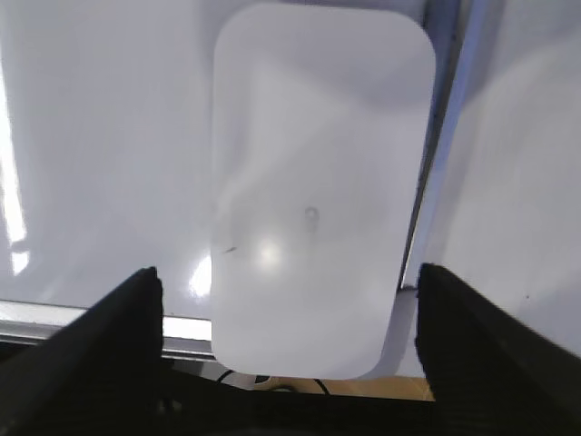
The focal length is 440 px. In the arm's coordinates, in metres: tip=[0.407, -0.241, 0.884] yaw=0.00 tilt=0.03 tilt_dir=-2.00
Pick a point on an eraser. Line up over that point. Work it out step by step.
Eraser: at (317, 181)
Spot straight below the gripper: (287, 249)
Error right in the picture ≈ 0.009 m
Error up in the picture ≈ 0.023 m
Picture right, in the arm's axes = (cos(yaw), sin(yaw)) = (cos(0.00), sin(0.00)) = (1.000, 0.000)
Picture up, in the arm's axes = (-sin(yaw), cos(yaw)) = (0.000, 1.000)
Move = error right × picture right + error up × picture up = 0.009 × (1.000, 0.000) + 0.023 × (0.000, 1.000) = (0.009, 0.023) m
Target = tip + move = (0.407, -0.241) + (0.009, 0.023) = (0.416, -0.218) m
Length of the move = √(0.009² + 0.023²) = 0.025 m
Already lined up (within 0.02 m)? 0.025 ≥ 0.02, so no
